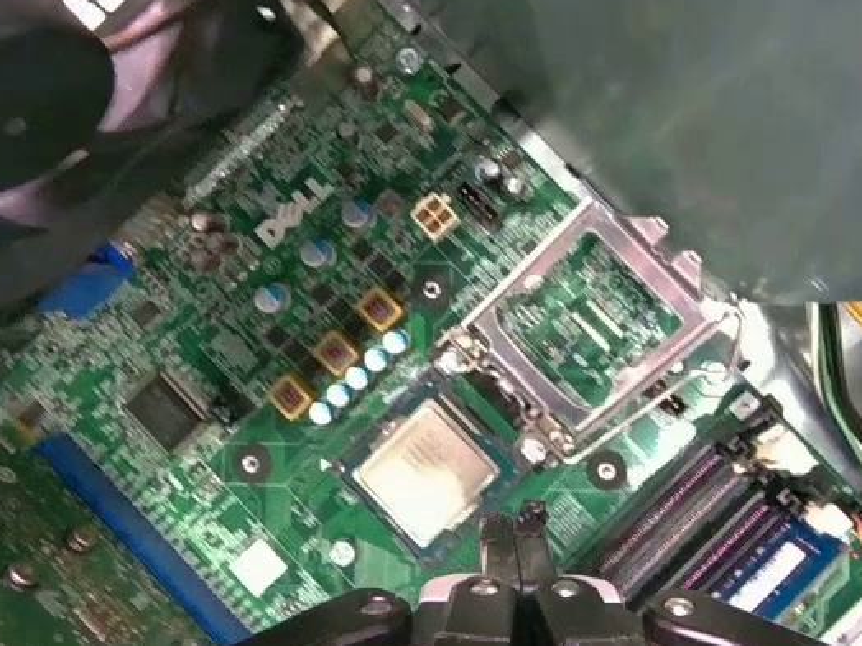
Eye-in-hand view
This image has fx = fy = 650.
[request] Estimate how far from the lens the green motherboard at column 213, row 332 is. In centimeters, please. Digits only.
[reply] 19.6
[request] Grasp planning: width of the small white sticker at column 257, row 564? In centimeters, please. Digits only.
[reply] 1.3
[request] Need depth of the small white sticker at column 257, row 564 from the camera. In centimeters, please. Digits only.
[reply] 19.3
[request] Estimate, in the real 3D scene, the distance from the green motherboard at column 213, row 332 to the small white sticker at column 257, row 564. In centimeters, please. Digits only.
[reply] 7.0
